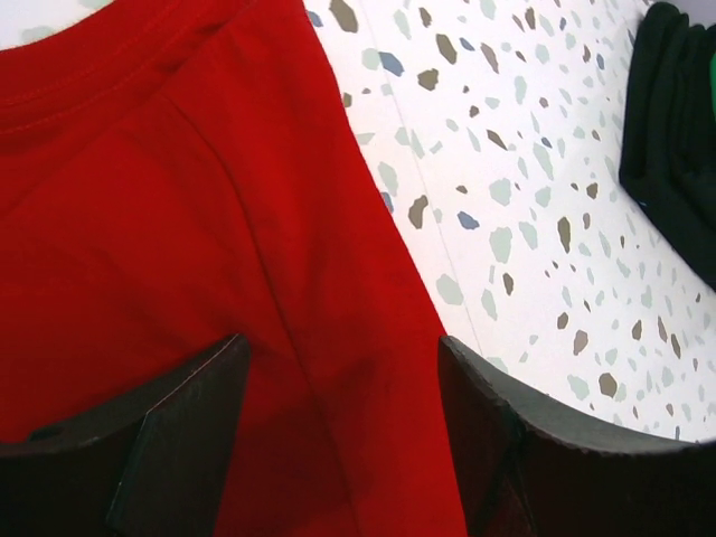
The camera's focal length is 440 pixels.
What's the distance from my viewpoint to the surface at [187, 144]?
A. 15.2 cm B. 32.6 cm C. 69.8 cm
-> A. 15.2 cm
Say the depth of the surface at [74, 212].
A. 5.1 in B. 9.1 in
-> A. 5.1 in
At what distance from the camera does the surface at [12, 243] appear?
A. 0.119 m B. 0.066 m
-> A. 0.119 m
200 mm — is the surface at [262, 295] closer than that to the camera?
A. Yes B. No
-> A. Yes
